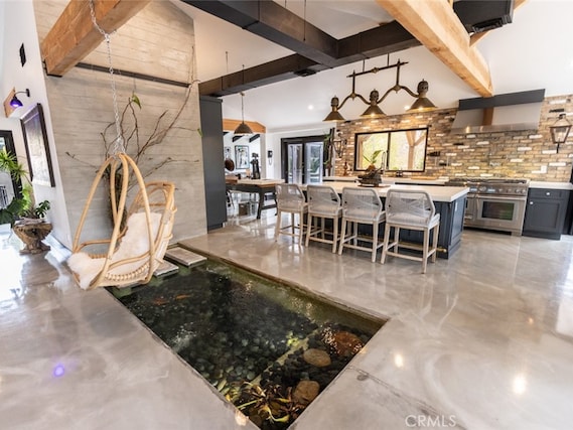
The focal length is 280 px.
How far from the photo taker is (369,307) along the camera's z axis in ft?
8.63

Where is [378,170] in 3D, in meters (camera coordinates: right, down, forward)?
(1.36, -0.67, 4.30)

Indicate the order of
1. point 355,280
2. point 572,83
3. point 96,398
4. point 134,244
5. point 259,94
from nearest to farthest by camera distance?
1. point 96,398
2. point 134,244
3. point 355,280
4. point 572,83
5. point 259,94

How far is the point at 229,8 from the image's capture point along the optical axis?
8.78 feet

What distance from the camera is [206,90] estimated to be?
6.62 metres

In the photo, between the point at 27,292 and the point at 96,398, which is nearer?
the point at 96,398

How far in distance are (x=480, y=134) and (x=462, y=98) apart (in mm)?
804

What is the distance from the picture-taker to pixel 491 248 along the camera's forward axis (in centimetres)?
440

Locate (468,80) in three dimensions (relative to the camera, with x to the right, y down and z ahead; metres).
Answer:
(2.62, -1.95, 4.21)

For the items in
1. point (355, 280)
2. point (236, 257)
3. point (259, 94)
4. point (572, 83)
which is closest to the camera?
point (355, 280)

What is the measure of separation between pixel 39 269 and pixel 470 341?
476 cm

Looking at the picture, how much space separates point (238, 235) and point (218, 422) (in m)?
3.75

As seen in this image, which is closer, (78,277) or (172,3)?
(78,277)

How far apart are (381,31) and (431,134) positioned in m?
3.47

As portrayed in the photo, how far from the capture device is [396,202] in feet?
11.5

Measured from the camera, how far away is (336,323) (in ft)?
8.20

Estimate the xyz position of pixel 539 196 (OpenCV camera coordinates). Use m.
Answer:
(4.15, -0.30, 4.86)

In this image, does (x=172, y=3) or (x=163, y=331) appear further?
(x=172, y=3)

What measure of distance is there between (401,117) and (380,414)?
6.67m

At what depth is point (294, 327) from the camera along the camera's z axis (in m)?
2.44

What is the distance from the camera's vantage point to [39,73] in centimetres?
333

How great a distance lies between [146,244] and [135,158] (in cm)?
208

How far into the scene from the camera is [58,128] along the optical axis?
3.34m
